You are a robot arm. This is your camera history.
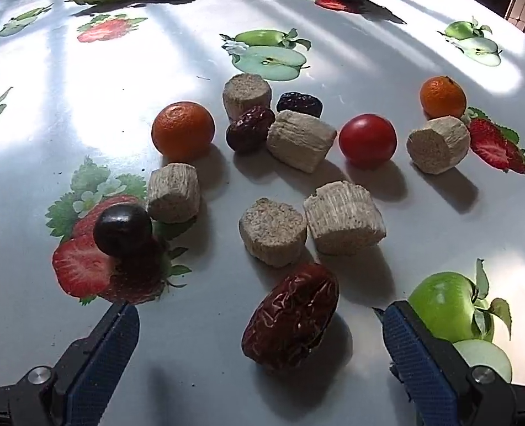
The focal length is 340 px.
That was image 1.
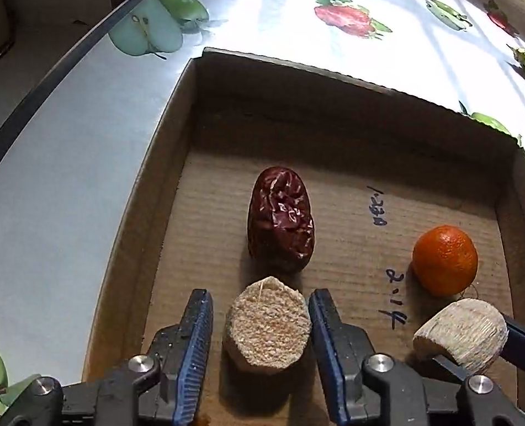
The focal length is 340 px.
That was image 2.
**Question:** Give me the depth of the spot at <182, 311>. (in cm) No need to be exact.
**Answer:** About 12 cm

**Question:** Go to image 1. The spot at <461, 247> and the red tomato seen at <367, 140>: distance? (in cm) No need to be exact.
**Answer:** About 7 cm

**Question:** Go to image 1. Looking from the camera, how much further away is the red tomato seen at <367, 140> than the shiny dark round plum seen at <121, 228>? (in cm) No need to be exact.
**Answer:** About 3 cm

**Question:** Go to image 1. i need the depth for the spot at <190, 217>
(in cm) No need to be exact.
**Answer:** About 15 cm

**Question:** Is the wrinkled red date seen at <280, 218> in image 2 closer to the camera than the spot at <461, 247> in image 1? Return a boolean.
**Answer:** True

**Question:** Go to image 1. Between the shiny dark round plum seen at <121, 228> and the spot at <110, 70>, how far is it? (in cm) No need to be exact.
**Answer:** About 16 cm

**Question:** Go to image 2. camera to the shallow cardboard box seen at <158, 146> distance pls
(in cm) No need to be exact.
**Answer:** About 12 cm

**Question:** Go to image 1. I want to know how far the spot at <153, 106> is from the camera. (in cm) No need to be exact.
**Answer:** About 20 cm

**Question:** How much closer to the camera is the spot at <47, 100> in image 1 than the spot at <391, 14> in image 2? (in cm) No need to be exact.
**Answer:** 8 cm

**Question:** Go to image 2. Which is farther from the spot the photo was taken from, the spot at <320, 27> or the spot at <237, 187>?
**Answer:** The spot at <320, 27>

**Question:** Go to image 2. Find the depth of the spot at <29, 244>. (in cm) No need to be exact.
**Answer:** About 11 cm

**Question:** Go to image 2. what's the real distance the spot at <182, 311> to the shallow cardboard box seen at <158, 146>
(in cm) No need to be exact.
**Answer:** About 6 cm

